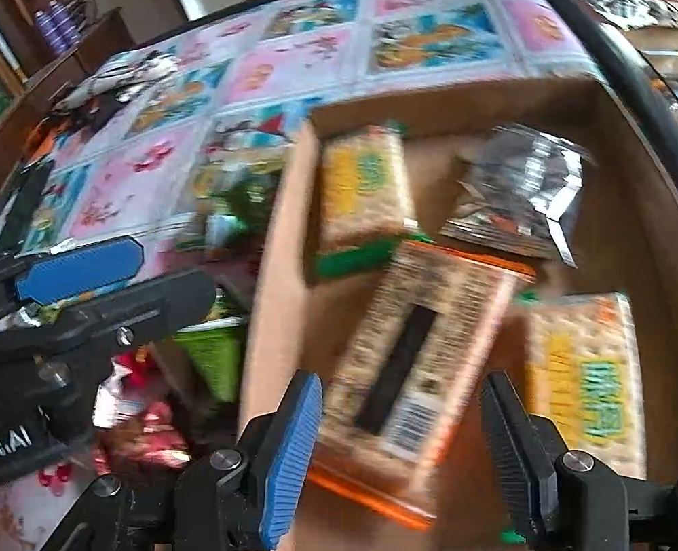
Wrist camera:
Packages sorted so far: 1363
(1) Can you tell how far the silver pouch at (520,196) is from the camera in cm?
Solution: about 19.2 centimetres
(2) Depth to the box at (663,237), please. [cm]
Solution: about 16.6 centimetres
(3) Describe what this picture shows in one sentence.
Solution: Black gripper jaws with some blue pads reach over an open cardboard box of wrapped snack packs, set on a colourful patterned cloth with more packets beside it.
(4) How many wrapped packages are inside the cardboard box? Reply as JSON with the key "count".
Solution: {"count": 4}
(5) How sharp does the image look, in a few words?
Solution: Somewhat blurry
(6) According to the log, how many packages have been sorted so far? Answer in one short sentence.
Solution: So far, 1363 packages have been sorted.
